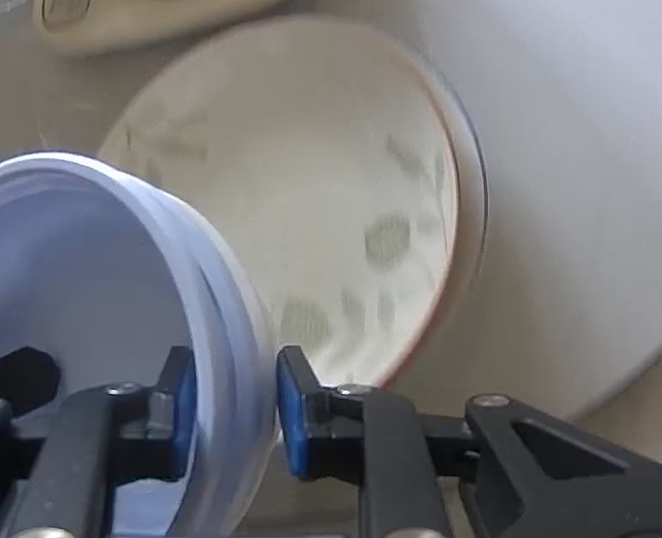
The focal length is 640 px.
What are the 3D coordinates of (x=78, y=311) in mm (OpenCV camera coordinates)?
(-75, 14, 178)

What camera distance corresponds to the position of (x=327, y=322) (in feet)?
0.837

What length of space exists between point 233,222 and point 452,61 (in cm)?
13.0

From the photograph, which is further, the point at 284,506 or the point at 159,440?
the point at 284,506

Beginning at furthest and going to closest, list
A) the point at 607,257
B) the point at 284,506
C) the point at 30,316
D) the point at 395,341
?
the point at 284,506
the point at 607,257
the point at 395,341
the point at 30,316

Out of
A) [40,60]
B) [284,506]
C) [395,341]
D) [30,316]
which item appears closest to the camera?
[30,316]

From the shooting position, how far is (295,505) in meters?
0.269

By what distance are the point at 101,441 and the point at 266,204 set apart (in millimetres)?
208

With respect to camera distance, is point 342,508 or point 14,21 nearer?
point 342,508

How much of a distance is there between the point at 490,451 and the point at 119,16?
0.343 meters

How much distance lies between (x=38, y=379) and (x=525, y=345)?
0.183 meters

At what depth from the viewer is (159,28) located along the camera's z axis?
331 mm

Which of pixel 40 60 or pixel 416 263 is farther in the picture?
pixel 40 60

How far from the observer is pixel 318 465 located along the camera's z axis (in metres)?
0.100

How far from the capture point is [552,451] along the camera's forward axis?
0.086 meters

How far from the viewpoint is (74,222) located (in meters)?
0.169

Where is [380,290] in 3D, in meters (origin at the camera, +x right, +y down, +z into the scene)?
(0.019, 0.008, 0.245)

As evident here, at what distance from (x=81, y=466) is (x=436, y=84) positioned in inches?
8.22

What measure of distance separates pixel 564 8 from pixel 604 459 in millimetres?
259

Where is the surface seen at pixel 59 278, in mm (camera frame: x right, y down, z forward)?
(-80, 4, 176)

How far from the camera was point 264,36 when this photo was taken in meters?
0.271

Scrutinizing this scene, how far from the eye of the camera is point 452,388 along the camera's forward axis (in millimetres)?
257

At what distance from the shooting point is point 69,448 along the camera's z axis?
76 millimetres
